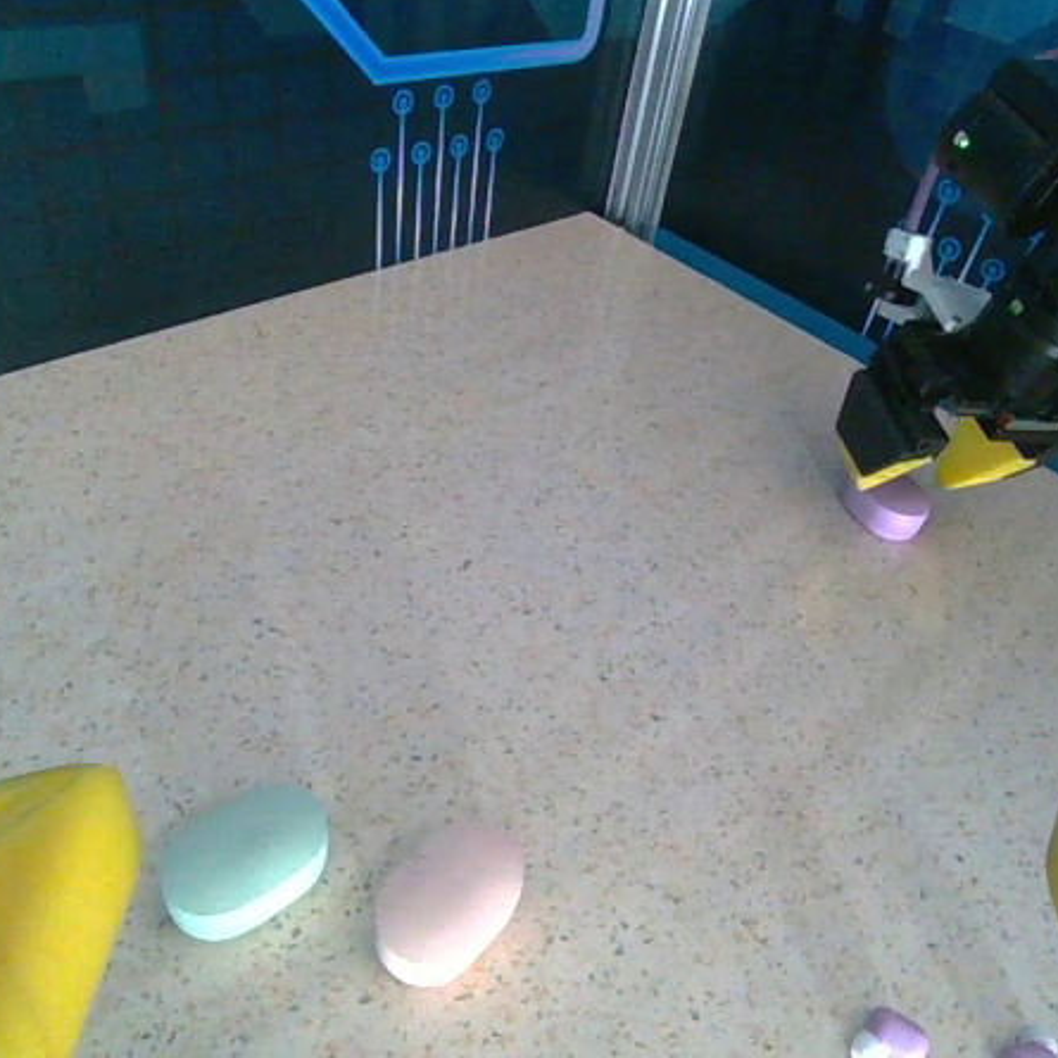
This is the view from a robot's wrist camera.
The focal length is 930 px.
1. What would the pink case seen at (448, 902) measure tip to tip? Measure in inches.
2.3 inches.
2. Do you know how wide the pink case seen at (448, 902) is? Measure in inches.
1.6 inches.
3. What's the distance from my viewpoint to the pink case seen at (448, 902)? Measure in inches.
12.7 inches.
